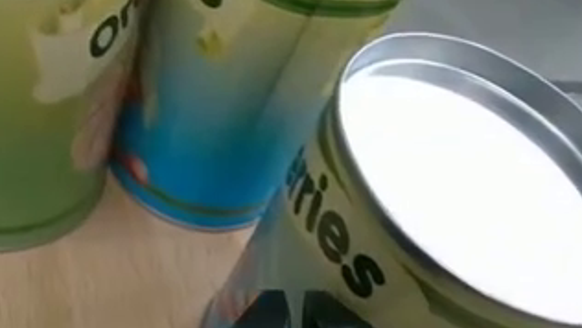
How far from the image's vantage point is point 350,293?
108 mm

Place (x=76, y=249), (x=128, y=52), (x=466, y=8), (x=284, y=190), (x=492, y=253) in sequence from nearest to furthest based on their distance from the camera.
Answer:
(x=492, y=253) < (x=284, y=190) < (x=128, y=52) < (x=76, y=249) < (x=466, y=8)

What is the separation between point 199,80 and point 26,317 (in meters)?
0.080

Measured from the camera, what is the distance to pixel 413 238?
9.6 centimetres

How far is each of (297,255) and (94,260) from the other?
8.4cm

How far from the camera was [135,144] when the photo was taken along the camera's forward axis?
0.183 m

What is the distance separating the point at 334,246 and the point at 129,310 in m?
0.086

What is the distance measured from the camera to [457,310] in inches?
3.86

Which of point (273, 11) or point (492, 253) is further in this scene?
point (273, 11)

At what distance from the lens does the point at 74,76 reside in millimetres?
132

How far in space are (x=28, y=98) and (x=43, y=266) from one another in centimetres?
6.1

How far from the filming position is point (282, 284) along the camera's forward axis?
0.124m

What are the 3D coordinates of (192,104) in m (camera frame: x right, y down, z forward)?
(-0.027, -0.016, 0.163)

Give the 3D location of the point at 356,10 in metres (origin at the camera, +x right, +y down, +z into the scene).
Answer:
(0.015, -0.035, 0.145)

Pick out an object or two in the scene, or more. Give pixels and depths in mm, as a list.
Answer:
- others (6, 48): 116 mm

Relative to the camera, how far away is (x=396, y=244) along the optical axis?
3.87 inches

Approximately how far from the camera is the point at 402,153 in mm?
114
